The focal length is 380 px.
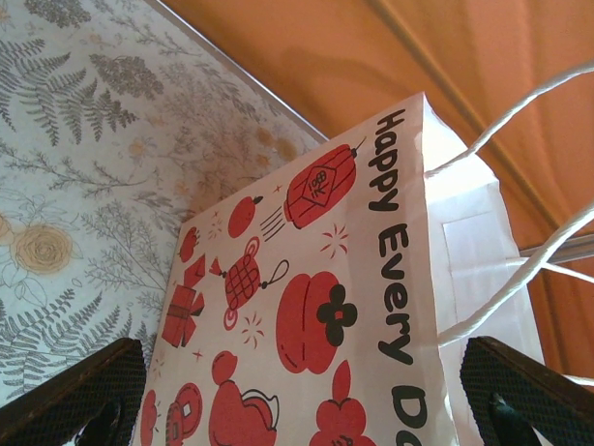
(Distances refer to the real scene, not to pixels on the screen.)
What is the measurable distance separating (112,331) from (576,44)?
2.020ft

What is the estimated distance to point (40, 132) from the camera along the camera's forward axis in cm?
31.8

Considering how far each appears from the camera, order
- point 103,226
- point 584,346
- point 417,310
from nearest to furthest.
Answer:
point 417,310 → point 103,226 → point 584,346

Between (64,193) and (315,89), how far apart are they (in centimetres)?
38.8

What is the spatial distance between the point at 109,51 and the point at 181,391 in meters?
0.340

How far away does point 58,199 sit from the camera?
311 mm

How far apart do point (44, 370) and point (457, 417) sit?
11.35 inches

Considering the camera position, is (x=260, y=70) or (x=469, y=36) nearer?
(x=469, y=36)

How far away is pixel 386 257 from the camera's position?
17.5 centimetres

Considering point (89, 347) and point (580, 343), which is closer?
point (89, 347)

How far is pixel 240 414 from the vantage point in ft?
0.697

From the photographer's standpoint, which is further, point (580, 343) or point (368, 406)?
point (580, 343)

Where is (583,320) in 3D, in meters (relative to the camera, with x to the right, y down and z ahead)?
(0.572, 0.195, 0.742)

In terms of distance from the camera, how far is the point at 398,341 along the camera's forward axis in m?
0.157

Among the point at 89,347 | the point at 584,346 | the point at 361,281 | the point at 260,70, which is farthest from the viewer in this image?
the point at 584,346

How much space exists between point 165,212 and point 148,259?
53 mm

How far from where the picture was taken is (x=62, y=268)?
0.977 ft

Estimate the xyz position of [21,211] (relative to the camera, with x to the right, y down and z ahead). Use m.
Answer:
(-0.214, -0.009, 0.291)

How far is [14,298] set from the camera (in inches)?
10.67

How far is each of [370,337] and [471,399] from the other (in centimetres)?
7.8

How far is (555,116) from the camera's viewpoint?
0.564m

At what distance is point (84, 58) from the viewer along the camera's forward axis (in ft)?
1.201

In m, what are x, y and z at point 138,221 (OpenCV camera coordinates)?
(-0.149, -0.002, 0.354)
